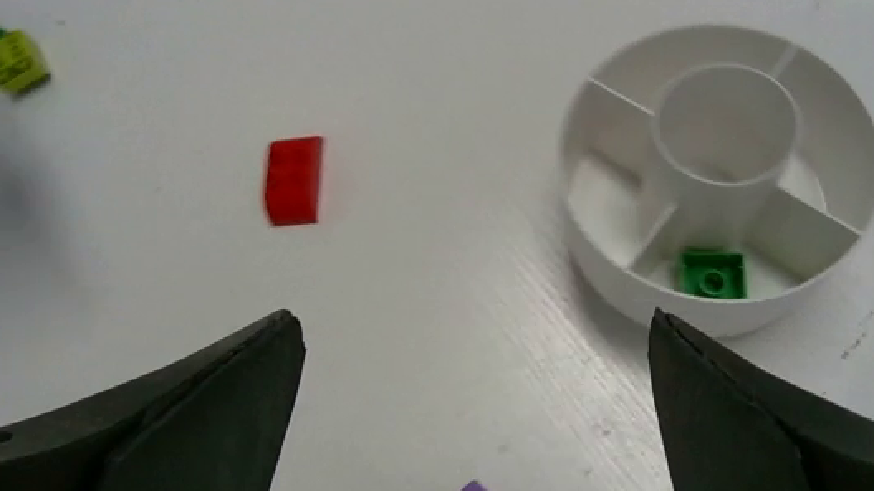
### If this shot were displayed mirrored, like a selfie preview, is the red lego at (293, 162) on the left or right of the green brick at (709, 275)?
Right

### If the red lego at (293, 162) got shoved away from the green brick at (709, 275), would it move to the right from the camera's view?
No

